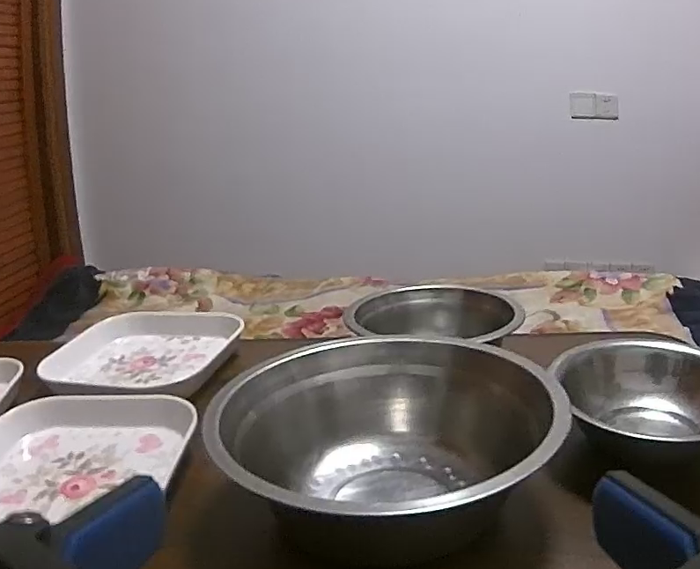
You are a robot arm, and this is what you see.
Q1. does the spot at pixel [364, 139] sit further than 3 metres away from the lens
Answer yes or no.
A1. No

Q2. Less than 4 metres from the camera: is that where the spot at pixel [255, 13] is? Answer yes or no.
A2. Yes

Q3. How far is the spot at pixel [332, 182] from where the picture was taken?
A3. Maybe 2.26 metres.

Q4. Is the spot at pixel [266, 262] nearer to the camera than the spot at pixel [359, 366], or the other way round?
A4. That would be the spot at pixel [359, 366].

